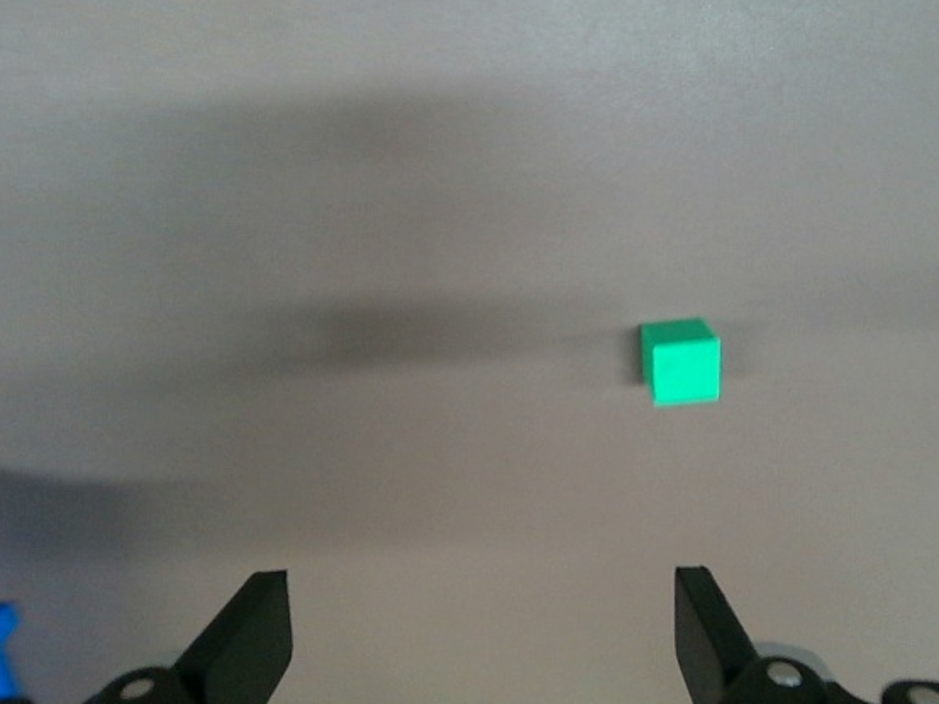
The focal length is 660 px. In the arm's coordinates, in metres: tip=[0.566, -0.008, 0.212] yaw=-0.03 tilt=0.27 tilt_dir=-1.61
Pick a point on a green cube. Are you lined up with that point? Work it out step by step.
Green cube: at (678, 363)
Spot straight below the gripper: (502, 301)
Offset right in the picture ≈ 0.093 m
Offset up in the picture ≈ -0.025 m
Picture right, in the arm's axes = (cos(yaw), sin(yaw)) = (cos(-0.03), sin(-0.03)) = (1.000, -0.030)
Picture up, in the arm's axes = (-sin(yaw), cos(yaw)) = (0.030, 1.000)
Move = offset right × picture right + offset up × picture up = 0.093 × (1.000, -0.030) + (-0.025) × (0.030, 1.000) = (0.092, -0.028) m
Target = tip + move = (0.566, -0.008) + (0.092, -0.028) = (0.658, -0.036) m
Length of the move = √(0.092² + (-0.028)²) = 0.096 m
Lined up (within 0.02 m)? 0.096 ≥ 0.02, so no
